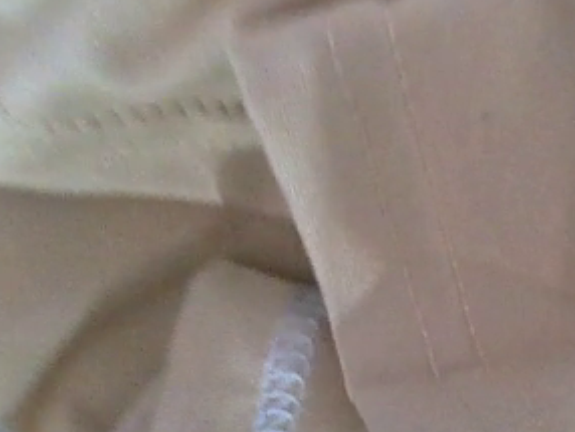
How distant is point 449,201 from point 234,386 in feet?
0.12

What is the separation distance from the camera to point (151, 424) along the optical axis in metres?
0.10

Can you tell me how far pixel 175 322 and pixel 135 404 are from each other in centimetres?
1.2

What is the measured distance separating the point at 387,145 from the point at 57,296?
2.21 inches

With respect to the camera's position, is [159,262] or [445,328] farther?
[159,262]

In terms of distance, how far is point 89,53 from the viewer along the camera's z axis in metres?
0.10

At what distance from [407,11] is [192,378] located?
0.167 feet

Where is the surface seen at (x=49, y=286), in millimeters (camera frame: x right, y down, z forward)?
(-33, 10, 116)

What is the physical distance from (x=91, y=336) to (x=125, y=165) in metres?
0.03

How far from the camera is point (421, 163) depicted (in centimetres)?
8.5

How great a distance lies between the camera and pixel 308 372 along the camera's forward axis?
0.313ft

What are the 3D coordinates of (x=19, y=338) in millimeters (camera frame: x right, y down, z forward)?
(-37, 17, 117)

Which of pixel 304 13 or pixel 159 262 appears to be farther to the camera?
pixel 159 262

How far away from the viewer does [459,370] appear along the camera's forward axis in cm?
8.2

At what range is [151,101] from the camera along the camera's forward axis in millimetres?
101

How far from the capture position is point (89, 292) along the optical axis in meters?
0.12

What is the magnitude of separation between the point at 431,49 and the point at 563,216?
0.077 feet

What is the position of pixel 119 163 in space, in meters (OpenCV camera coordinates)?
(-0.022, -0.007, 0.110)

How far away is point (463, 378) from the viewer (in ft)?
0.27

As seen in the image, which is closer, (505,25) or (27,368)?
(505,25)

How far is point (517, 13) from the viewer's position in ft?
0.27
